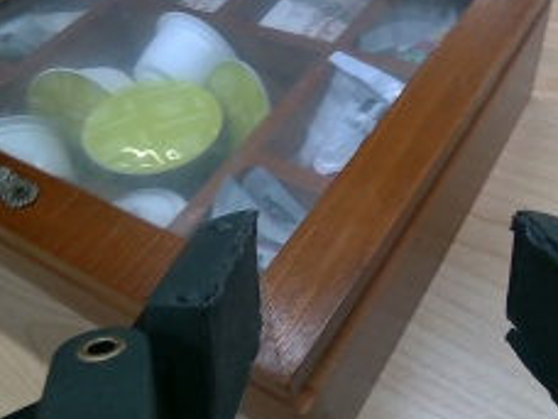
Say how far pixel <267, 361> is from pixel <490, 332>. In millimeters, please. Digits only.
94
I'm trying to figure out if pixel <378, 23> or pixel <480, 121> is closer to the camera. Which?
pixel <480, 121>
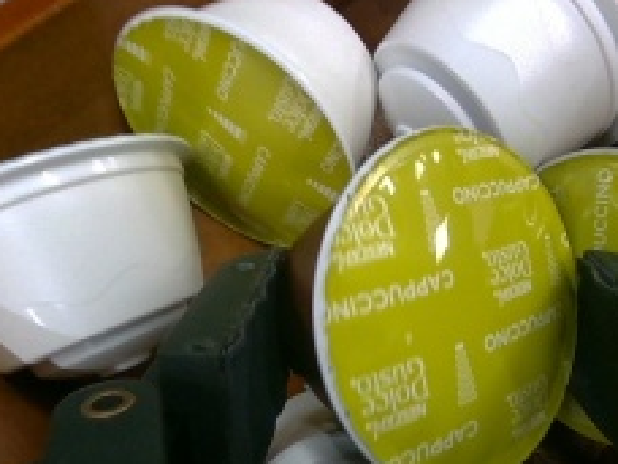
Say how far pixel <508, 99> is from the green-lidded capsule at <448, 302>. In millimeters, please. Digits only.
42
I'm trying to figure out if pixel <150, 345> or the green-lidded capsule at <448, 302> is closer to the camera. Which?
green-lidded capsule at <448, 302>
